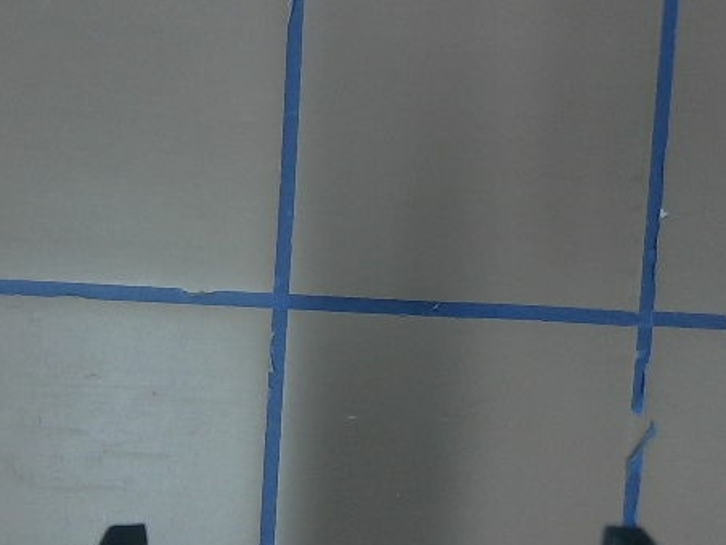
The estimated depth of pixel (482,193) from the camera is 49.2 cm.
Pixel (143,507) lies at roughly 47.9 cm from the camera.
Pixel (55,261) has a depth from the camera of 46.8 cm.
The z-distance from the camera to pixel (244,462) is 48.5 cm.
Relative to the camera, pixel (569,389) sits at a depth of 50.2 cm.
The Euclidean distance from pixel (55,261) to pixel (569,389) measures 34.6 cm.
